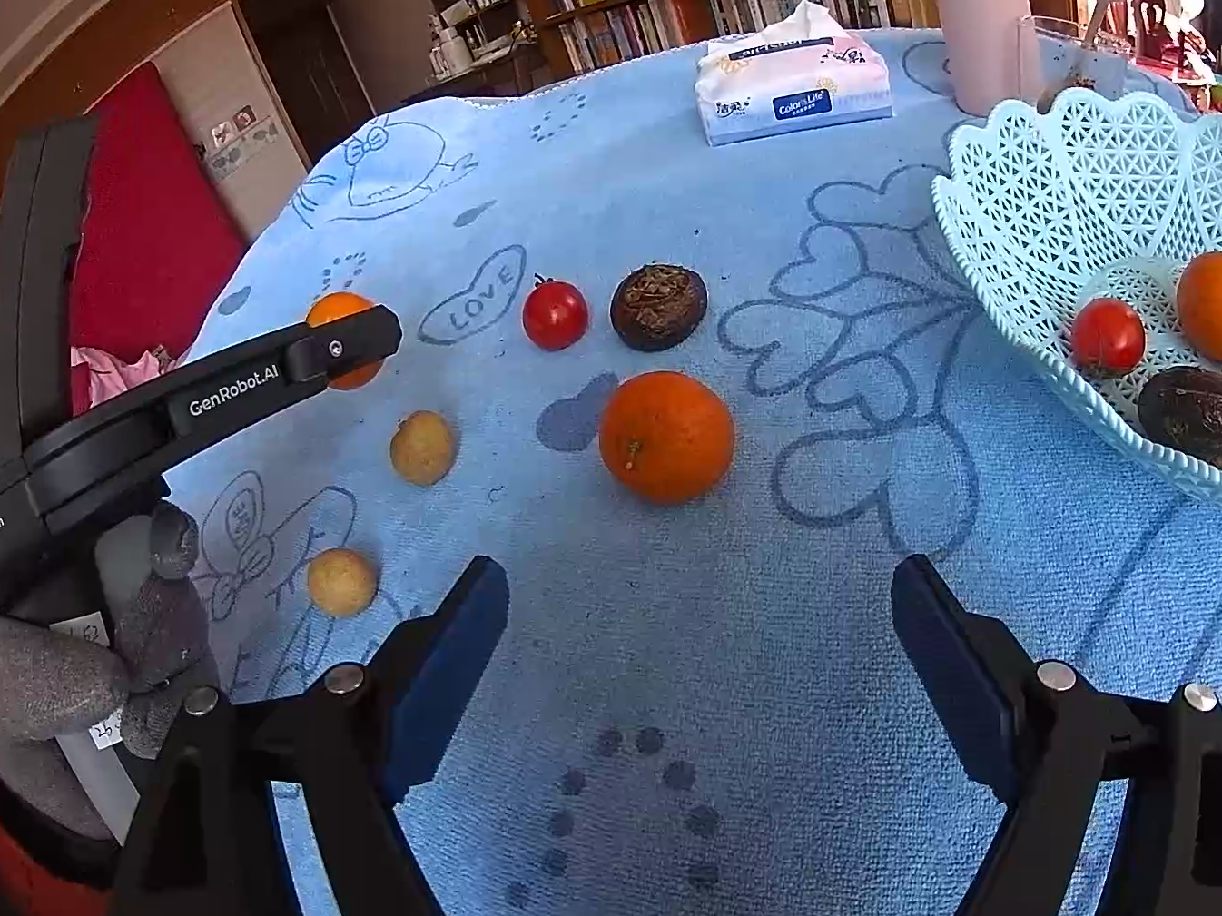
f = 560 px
> Of the tissue pack at column 803, row 72 and the cherry tomato at column 556, row 318, which is smaller once you account for perspective? Return JSON.
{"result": "cherry tomato"}
> If the robot picked up the cherry tomato at column 556, row 318, would it need to carry it left or right to reach the mint lattice basket at column 1076, row 203? Return JSON.
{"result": "right"}
> to bring the mint lattice basket at column 1076, row 203 to the tissue pack at column 803, row 72, closer to camera or farther from camera? Return JSON.
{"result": "farther"}
